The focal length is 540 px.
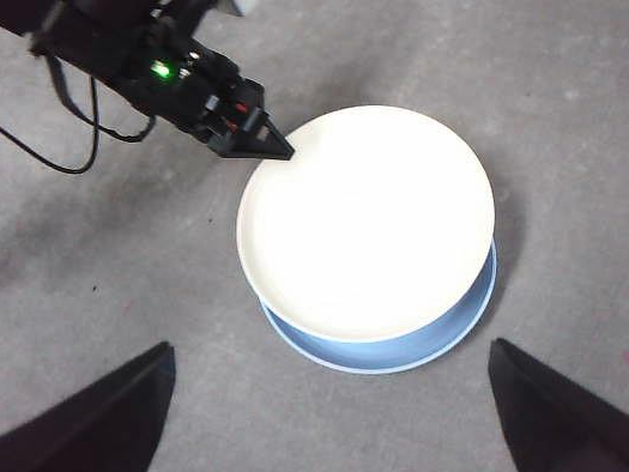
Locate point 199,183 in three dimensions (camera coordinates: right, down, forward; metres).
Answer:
(-0.116, -0.053, 0.548)

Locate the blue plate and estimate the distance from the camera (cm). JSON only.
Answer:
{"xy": [418, 344], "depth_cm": 41.8}

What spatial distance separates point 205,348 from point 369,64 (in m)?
0.356

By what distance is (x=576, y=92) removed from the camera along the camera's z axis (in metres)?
0.530

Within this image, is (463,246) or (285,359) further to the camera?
(285,359)

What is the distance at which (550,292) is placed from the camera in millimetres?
431

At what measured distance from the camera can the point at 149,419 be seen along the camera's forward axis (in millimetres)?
109

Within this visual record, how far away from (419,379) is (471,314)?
0.064 meters

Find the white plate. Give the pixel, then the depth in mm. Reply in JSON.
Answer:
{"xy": [364, 218], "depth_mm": 443}

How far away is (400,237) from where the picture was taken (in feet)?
1.415

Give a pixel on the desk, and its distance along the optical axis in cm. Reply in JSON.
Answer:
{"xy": [610, 122], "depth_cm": 50.5}

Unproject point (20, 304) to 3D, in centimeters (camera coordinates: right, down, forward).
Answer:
(-27.2, 6.4, 51.4)

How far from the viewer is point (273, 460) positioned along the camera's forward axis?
0.403 meters

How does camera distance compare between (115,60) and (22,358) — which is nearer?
(115,60)

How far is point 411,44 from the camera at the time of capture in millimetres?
607

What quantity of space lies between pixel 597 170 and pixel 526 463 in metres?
0.447

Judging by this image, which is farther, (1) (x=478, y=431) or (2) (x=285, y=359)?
(2) (x=285, y=359)

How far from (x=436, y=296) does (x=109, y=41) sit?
28.0 centimetres

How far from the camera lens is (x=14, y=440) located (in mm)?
83

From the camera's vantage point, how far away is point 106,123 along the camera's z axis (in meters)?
0.619
